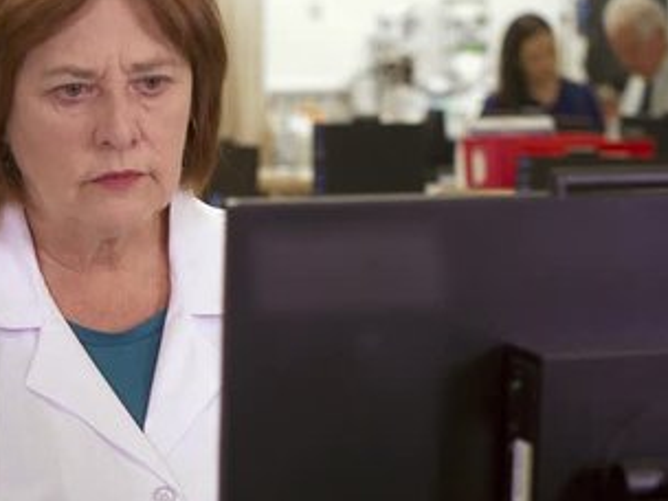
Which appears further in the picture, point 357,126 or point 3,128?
point 357,126

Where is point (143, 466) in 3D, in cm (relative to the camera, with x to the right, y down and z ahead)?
(-18, 21, 190)

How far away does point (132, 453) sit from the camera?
190cm

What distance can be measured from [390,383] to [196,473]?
56 centimetres

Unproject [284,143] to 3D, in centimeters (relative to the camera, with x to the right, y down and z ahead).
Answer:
(-26, -56, 1040)

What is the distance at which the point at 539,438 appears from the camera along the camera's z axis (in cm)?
140

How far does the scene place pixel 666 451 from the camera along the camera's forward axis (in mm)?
1440

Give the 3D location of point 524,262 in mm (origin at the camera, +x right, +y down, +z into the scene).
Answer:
(137, 9, 1428)

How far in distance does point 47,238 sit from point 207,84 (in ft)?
0.77

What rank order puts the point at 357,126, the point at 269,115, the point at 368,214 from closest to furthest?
the point at 368,214
the point at 357,126
the point at 269,115

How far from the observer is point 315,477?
1.40m

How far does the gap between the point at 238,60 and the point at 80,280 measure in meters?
8.63

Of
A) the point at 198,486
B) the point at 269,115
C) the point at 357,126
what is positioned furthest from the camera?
the point at 269,115

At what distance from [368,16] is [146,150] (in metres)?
9.55

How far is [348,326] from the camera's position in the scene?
4.59ft

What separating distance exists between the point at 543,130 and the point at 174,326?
438 centimetres

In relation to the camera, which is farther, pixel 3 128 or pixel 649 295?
pixel 3 128

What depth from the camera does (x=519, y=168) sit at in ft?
17.6

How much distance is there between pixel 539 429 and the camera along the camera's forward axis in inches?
55.3

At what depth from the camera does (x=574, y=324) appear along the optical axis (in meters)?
1.45

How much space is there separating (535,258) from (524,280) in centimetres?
2

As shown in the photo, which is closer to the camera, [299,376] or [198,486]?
[299,376]

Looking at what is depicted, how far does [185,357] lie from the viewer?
1991mm
